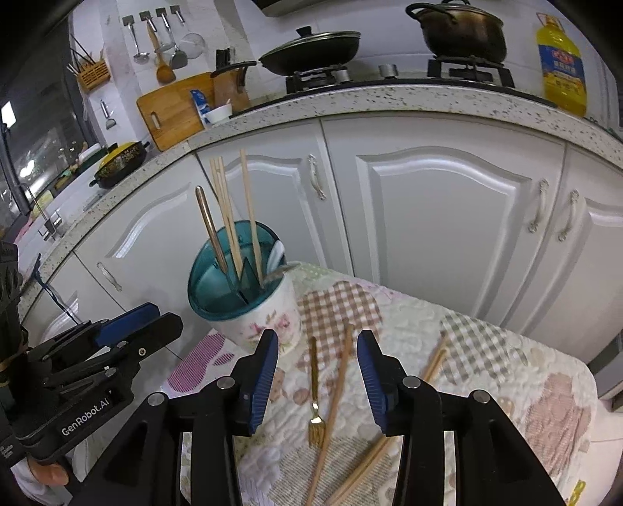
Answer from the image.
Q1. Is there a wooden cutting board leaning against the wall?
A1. Yes, a wooden cutting board is leaning against the wall.

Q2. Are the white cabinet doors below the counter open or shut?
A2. The white cabinet doors are shut.

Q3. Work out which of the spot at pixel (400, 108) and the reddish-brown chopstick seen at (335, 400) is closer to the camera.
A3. reddish-brown chopstick seen at (335, 400)

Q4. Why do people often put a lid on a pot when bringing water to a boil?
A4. A lid traps heat, so the water boils faster and less energy is used.

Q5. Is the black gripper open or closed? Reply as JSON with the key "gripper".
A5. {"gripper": "open"}

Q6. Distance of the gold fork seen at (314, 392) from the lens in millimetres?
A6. 252

